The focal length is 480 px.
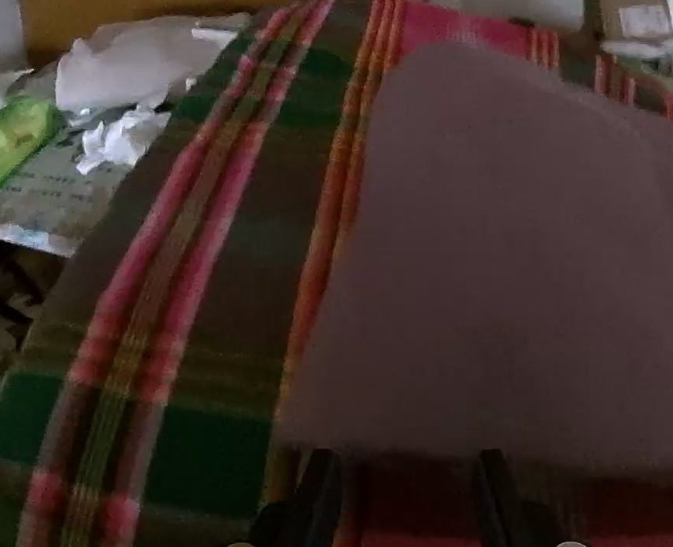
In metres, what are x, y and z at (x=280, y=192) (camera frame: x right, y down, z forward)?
(-0.026, -0.037, 0.219)

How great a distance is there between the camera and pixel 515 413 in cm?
11.4

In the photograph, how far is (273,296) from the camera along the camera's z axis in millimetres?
179

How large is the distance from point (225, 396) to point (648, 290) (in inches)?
5.92

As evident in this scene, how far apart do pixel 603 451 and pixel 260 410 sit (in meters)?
0.10

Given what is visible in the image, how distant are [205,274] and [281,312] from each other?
0.120 feet

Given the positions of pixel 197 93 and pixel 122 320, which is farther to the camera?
pixel 197 93

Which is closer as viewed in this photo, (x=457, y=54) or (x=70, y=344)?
(x=70, y=344)

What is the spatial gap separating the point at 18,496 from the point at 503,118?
232 mm

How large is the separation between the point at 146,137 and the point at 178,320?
31.5cm

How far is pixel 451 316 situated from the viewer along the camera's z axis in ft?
0.43

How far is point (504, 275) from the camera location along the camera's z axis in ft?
0.47

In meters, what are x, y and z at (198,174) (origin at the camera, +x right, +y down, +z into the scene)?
(-0.068, -0.049, 0.225)

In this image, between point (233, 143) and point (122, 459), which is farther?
point (233, 143)

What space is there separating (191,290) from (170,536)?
9.1 cm

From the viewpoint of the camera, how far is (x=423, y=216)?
0.521ft

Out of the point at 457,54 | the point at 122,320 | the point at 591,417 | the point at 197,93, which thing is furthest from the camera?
the point at 197,93

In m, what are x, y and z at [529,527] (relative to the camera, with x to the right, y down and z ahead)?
(0.036, 0.049, 0.077)

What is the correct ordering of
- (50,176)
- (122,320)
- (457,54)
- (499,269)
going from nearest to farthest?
(499,269) → (122,320) → (457,54) → (50,176)

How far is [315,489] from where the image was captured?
0.306ft

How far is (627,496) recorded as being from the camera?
126 mm

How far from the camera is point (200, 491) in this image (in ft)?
0.42

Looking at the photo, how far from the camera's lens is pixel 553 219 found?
158 millimetres
